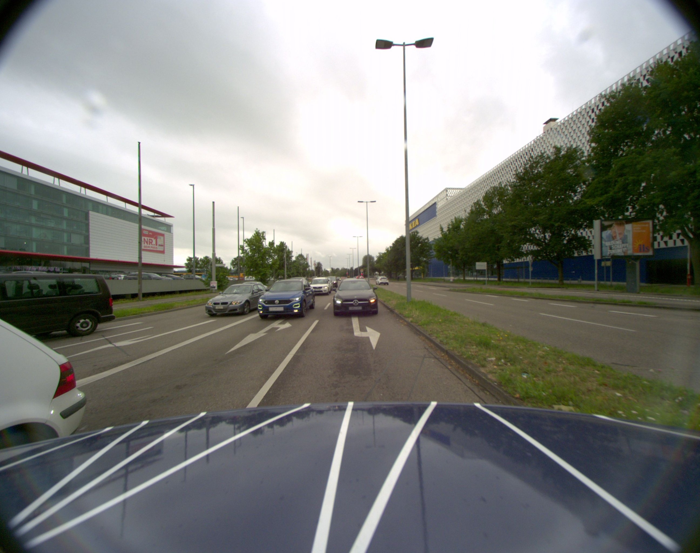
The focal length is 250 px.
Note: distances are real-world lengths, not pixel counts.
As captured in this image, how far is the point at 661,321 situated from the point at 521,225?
26070 mm

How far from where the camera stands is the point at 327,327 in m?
8.17

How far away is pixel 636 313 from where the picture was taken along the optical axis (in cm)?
1007

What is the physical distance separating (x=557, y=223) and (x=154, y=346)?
34746mm

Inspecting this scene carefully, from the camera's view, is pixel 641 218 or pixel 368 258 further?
pixel 368 258

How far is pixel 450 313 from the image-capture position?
9.16 meters

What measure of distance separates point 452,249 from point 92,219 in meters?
98.9

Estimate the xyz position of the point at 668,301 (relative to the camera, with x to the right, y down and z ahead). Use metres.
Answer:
(17.00, 1.21, 13.19)

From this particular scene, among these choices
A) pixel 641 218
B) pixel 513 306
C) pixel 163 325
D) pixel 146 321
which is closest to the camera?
pixel 163 325

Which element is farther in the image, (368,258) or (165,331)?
(368,258)

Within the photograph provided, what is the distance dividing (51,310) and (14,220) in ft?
271

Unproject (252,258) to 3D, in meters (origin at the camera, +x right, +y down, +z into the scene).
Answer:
(-17.45, -3.68, 43.28)

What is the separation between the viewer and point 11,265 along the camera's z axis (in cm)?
5049

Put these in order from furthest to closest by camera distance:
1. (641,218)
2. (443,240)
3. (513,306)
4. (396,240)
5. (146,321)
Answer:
(396,240) → (443,240) → (641,218) → (513,306) → (146,321)

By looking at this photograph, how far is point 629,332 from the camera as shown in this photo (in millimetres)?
6647

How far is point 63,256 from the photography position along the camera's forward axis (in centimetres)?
5847

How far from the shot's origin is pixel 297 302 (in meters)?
9.54

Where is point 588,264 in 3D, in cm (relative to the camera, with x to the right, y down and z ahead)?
(3812, -234, 3947)

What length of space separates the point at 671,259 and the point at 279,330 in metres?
53.1

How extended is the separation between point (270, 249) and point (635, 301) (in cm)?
4388

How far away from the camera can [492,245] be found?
41.3 metres

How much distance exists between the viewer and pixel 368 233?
3524 cm

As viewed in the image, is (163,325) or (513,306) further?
(513,306)
